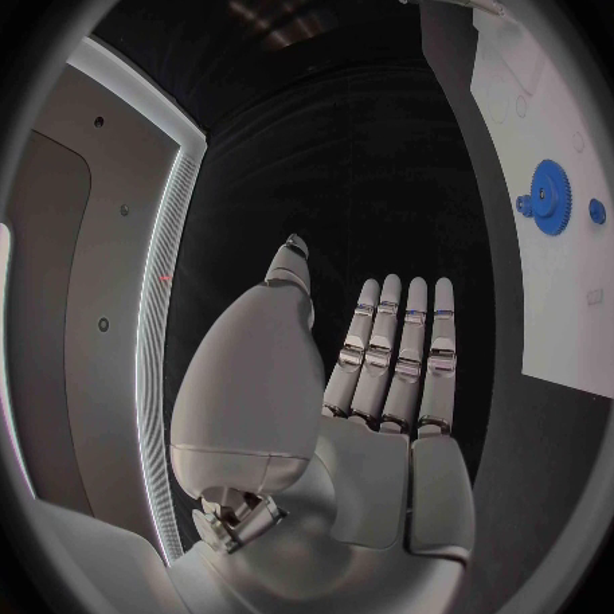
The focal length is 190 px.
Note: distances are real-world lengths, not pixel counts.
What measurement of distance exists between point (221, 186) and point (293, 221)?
55.6 centimetres

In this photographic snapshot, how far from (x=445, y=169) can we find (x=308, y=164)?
1.563 feet

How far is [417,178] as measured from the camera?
0.442m

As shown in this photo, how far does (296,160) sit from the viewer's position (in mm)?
643

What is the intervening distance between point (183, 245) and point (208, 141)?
2.240 feet

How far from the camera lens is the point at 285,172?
0.657 meters

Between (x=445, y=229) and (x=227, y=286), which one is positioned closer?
(x=445, y=229)

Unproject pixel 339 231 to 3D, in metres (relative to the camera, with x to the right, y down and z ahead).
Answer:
(0.096, -0.181, 0.528)

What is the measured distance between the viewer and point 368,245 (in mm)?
484

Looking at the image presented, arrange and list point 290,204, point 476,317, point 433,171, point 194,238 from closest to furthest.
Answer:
point 476,317, point 433,171, point 290,204, point 194,238

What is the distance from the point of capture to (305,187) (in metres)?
0.604

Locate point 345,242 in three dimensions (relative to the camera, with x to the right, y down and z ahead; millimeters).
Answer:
(113, -151, 515)

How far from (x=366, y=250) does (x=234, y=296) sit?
1.646ft

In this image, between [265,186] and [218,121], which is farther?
[218,121]

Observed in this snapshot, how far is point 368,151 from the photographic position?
20.52 inches

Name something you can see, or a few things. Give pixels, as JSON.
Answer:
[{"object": "gear", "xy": [555, 198]}]

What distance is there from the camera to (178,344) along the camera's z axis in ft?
2.720

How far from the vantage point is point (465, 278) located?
357 millimetres
